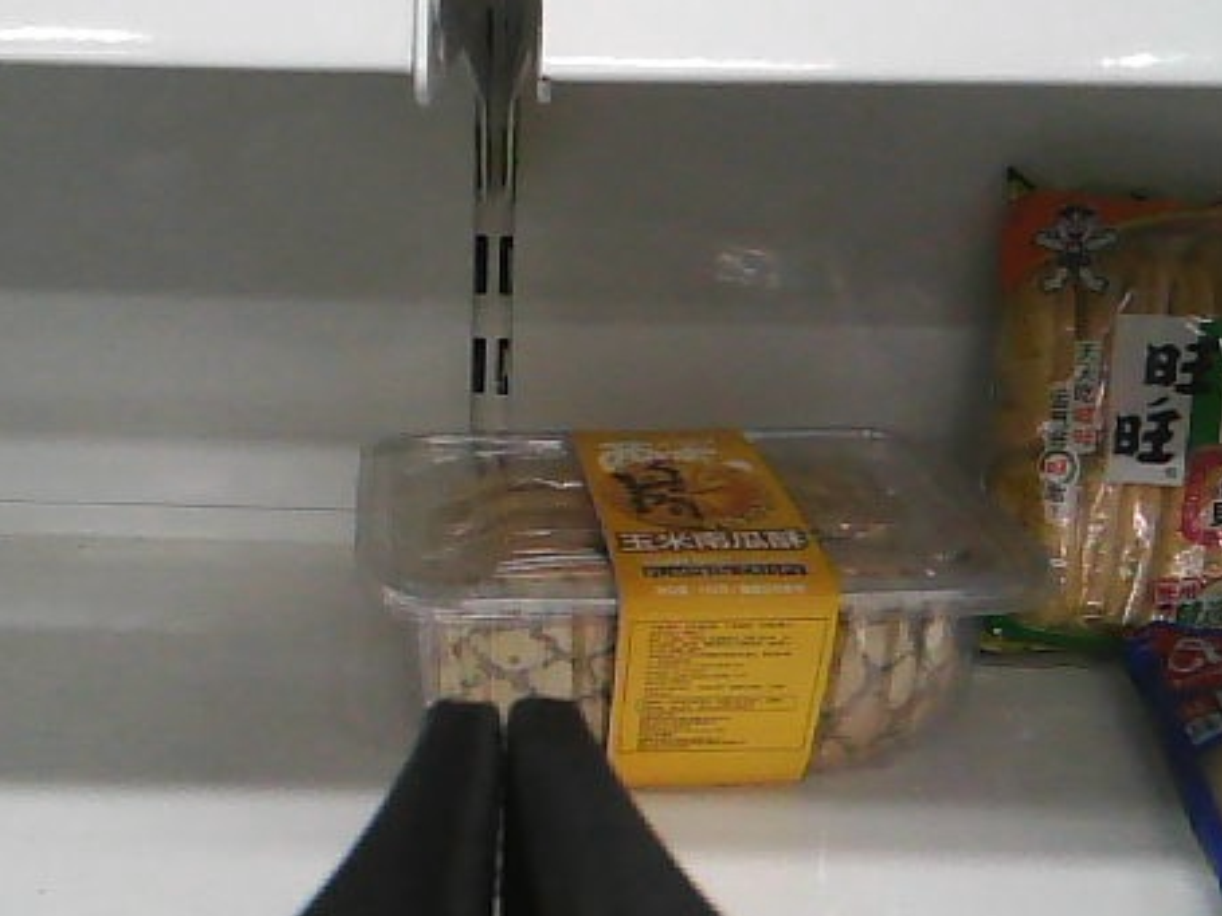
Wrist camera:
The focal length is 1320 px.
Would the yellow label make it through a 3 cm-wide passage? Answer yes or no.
no
